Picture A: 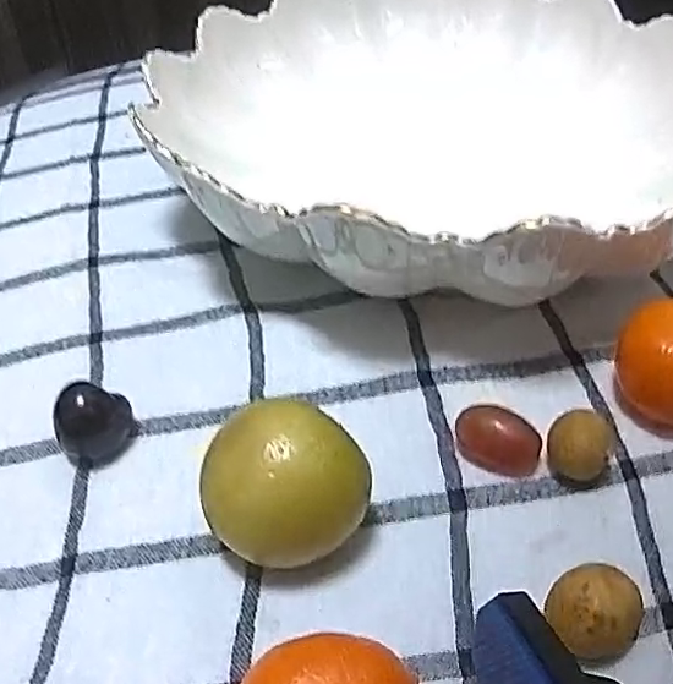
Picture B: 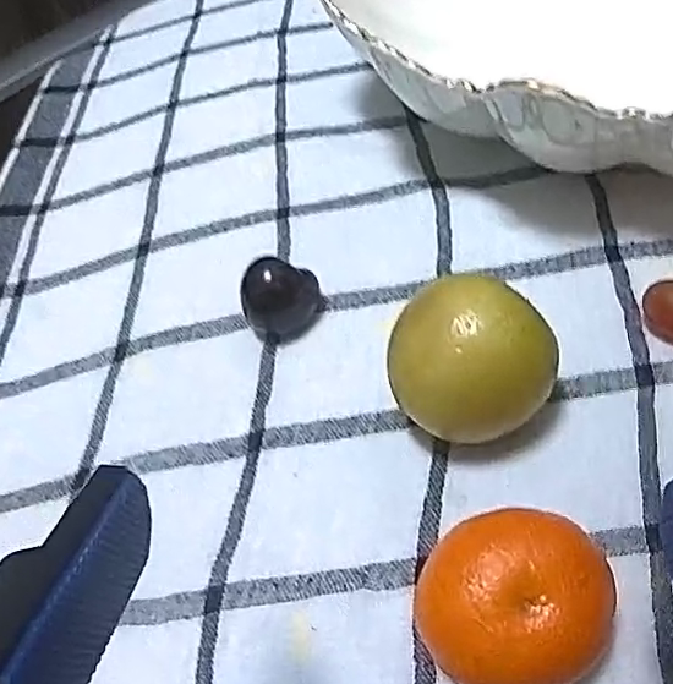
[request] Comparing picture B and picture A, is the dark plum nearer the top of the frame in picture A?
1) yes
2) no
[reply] 2) no
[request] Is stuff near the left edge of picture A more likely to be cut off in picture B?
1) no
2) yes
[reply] 1) no
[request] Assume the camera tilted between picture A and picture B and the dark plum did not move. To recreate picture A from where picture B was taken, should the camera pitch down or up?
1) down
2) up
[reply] 2) up
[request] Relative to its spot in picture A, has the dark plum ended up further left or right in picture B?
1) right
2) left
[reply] 1) right
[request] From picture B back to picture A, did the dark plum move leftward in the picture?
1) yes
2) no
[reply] 1) yes
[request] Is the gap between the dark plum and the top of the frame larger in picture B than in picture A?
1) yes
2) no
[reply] 2) no
